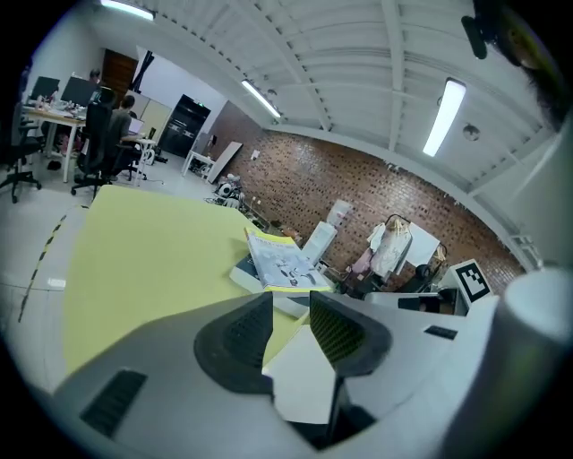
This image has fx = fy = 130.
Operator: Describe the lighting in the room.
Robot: The room is brightly lit by long white ceiling lights.
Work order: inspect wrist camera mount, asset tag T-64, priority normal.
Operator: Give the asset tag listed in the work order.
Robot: The asset tag is T-64.
Operator: how far apart the spot seen at (279, 263) and point (219, 288)
In metres, please. Just the number.
Robot: 0.16
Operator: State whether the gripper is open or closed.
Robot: The gripper is open, with a gap between its fingers.
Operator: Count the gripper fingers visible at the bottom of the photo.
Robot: Two fingers.
